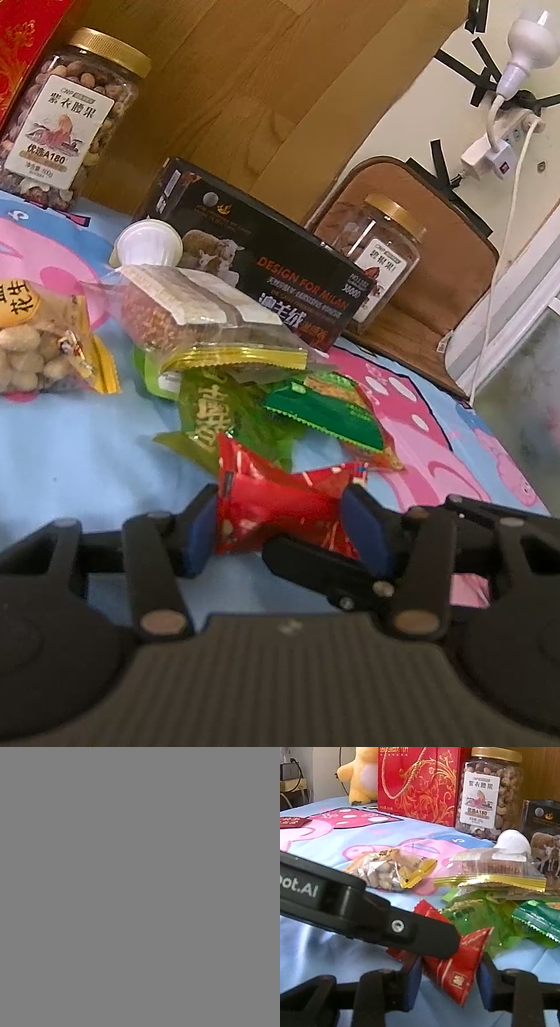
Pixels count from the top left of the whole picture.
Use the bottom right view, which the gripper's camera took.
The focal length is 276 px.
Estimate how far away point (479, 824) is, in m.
0.436
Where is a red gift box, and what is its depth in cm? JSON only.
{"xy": [425, 768], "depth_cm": 46.6}
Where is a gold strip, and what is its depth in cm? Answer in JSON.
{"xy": [491, 874], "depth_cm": 21.3}
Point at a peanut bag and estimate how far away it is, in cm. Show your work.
Position in the image: (387, 870)
Edge pixels: (383, 890), (396, 848)
Size in the image = √((396 − 383)² + (890 − 848)²) = 44 px
Real size ≈ 4.2 cm
Depth = focal length × real size ÷ size in the image = 276 × 4.2 ÷ 44 = 26.3 cm
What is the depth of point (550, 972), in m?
0.168
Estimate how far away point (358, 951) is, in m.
0.177
